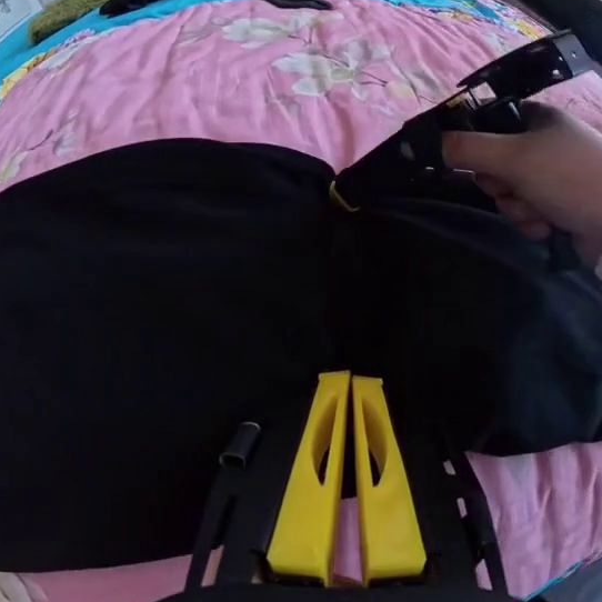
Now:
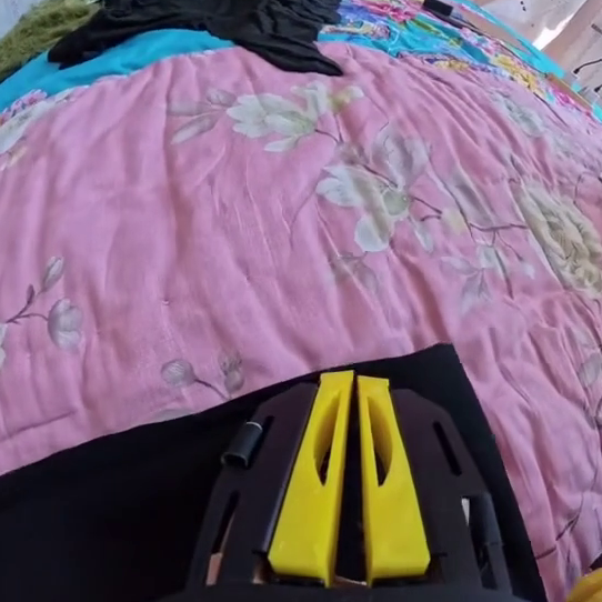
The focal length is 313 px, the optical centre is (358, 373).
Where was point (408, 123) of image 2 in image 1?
[377, 34]
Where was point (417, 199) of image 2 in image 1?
[365, 74]
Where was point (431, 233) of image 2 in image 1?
[369, 90]
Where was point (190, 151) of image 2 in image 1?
[186, 50]
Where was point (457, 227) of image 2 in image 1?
[401, 93]
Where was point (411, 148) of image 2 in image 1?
[373, 47]
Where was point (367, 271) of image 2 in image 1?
[294, 105]
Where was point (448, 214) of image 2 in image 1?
[393, 85]
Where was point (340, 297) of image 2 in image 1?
[263, 117]
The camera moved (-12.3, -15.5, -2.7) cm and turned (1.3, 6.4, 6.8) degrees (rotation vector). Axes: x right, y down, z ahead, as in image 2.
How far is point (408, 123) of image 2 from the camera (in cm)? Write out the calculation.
In image 1: (377, 34)
Lens distortion: too large to triangulate
Estimated depth ~ 31.4 cm
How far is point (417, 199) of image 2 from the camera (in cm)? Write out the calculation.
In image 1: (365, 74)
Lens distortion: too large to triangulate
Estimated depth ~ 29.2 cm
